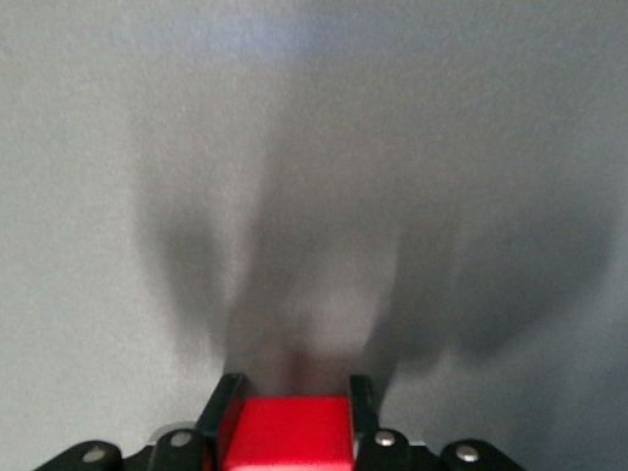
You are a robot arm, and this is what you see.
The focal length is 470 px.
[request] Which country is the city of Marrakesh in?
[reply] Marrakesh is in Morocco.
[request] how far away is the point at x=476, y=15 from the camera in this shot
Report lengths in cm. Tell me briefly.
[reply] Around 11.6 cm.
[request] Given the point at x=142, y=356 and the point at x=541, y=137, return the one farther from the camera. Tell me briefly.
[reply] The point at x=142, y=356 lies farther out.
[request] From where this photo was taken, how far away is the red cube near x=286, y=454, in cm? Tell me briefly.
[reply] Close to 11.9 cm.
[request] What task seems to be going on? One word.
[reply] Grasping
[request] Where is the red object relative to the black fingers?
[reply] The red object is between the two black gripper fingers.
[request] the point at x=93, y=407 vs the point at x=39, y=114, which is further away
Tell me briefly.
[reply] The point at x=93, y=407.
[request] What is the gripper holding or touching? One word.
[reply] Cube
